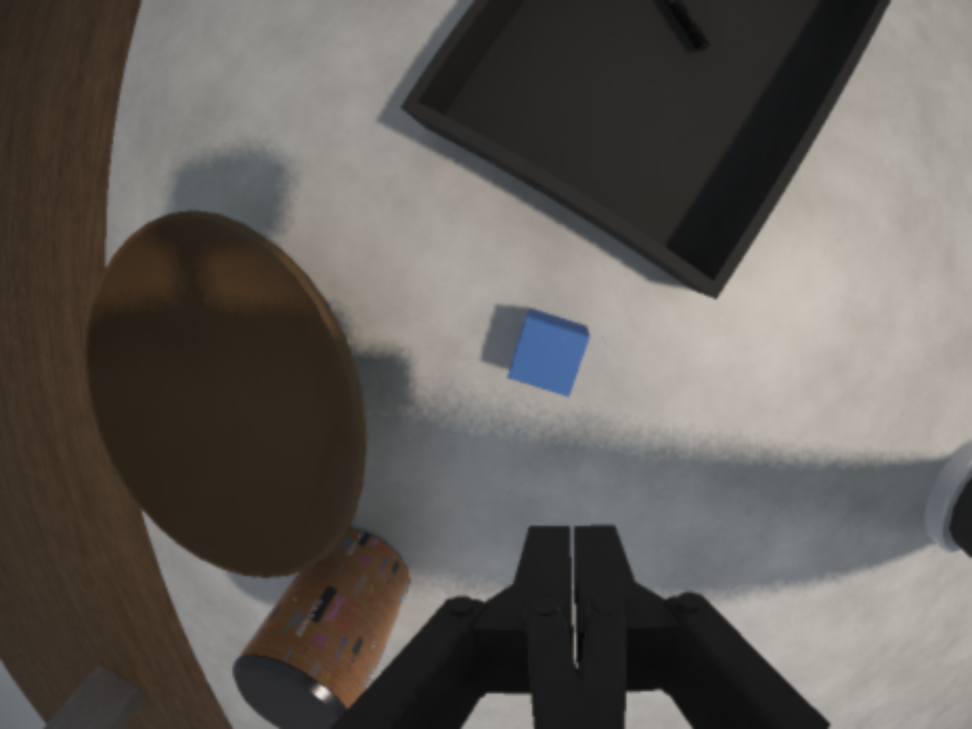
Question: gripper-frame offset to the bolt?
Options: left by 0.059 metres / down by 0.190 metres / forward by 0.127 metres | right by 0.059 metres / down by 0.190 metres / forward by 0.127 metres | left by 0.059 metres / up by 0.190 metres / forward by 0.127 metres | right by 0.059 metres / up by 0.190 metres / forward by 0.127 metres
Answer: right by 0.059 metres / up by 0.190 metres / forward by 0.127 metres

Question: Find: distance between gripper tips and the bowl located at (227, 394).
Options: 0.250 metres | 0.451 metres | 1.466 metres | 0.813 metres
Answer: 0.250 metres

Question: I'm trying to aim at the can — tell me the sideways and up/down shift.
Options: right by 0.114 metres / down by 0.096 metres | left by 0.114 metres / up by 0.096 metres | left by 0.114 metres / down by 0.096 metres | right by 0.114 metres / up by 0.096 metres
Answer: left by 0.114 metres / down by 0.096 metres

